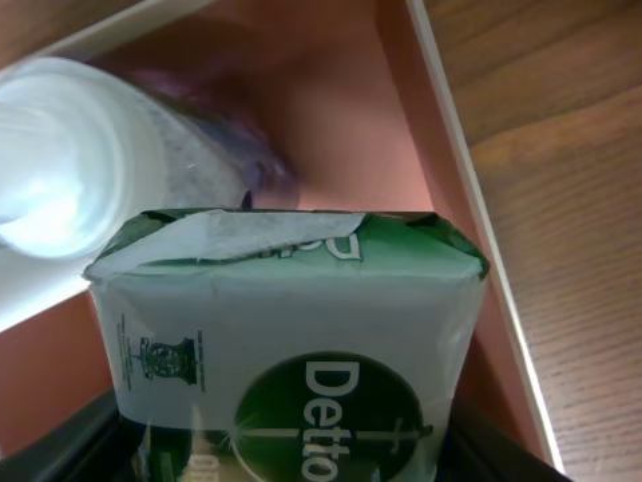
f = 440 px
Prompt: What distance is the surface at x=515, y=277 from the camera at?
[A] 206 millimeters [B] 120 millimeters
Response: A

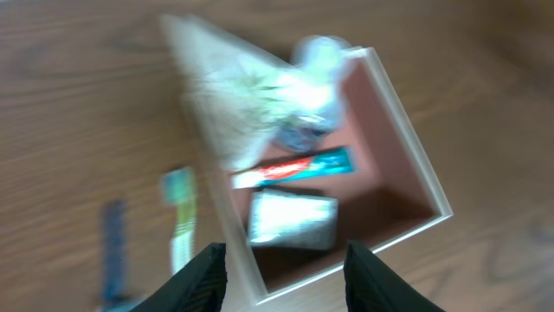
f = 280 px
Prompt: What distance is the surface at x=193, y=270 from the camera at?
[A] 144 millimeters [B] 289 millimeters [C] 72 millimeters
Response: C

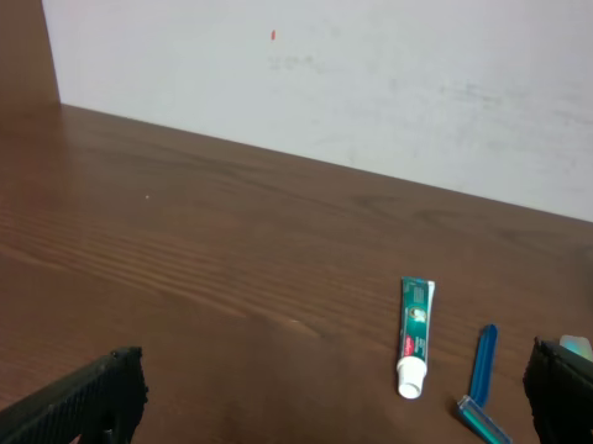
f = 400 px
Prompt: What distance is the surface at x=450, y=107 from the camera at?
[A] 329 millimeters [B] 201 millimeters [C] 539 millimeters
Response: C

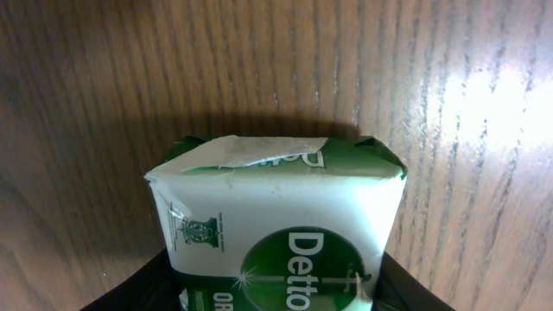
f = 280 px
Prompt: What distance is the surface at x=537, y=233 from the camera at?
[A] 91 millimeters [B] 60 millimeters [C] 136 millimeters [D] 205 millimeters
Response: A

